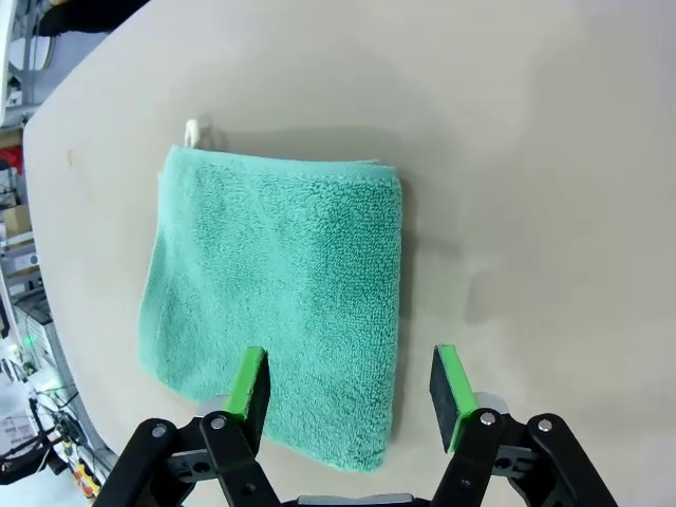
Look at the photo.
closer to camera: pixel [453, 310] or pixel [622, 34]?
[a] pixel [622, 34] [b] pixel [453, 310]
[a]

i need the depth for pixel [158, 439]
[a] 0.246 meters [b] 0.087 meters [c] 0.146 meters
[b]

Camera distance of pixel [636, 86]?
[a] 0.029 meters [b] 0.208 meters [c] 0.056 meters [d] 0.108 meters
[d]

Length of the straight line joining pixel [453, 310] and pixel [636, 86]?
[a] 0.080 meters [b] 0.131 meters
[b]

What's the range from the camera to pixel [302, 172]?
[a] 0.092 meters [b] 0.050 meters [c] 0.172 meters [d] 0.321 meters
[c]

If I'm looking through this camera, how far away is pixel [79, 247]?
[a] 0.188 meters [b] 0.092 meters [c] 0.385 meters [d] 0.045 meters
[c]

Find the distance between pixel [360, 226] and the camera.
[a] 0.297 meters [b] 0.527 meters [c] 0.935 meters [d] 0.167 meters
[d]

